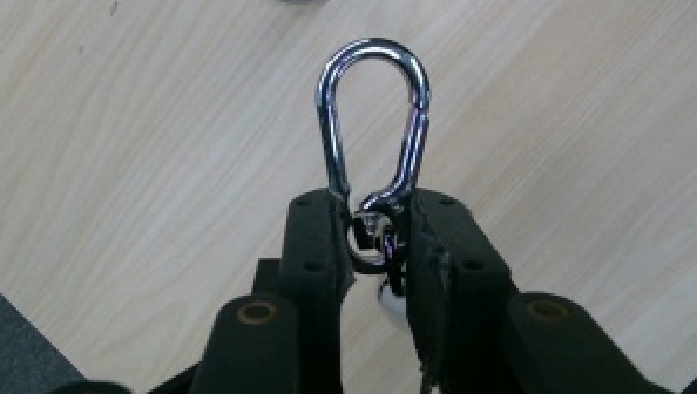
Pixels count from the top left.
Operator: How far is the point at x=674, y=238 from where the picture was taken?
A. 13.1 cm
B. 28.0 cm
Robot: B.
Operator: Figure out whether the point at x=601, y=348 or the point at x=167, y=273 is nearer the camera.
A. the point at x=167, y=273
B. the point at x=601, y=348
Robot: B.
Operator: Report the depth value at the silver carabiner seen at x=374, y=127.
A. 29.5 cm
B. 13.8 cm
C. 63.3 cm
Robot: A.
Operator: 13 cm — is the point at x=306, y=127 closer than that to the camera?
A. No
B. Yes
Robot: A.
